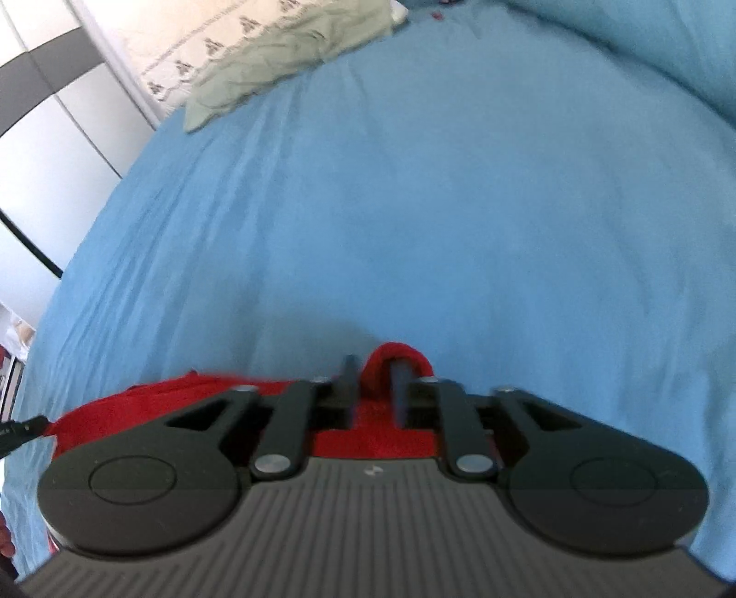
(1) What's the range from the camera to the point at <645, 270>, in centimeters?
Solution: 15.9 cm.
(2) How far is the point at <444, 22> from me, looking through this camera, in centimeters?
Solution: 58.7 cm.
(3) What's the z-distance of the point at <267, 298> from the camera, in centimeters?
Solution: 26.7 cm.
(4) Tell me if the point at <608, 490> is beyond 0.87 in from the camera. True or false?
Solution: True.
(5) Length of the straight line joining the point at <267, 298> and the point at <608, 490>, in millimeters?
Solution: 261 mm.
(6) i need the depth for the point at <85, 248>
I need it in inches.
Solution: 23.0 in.
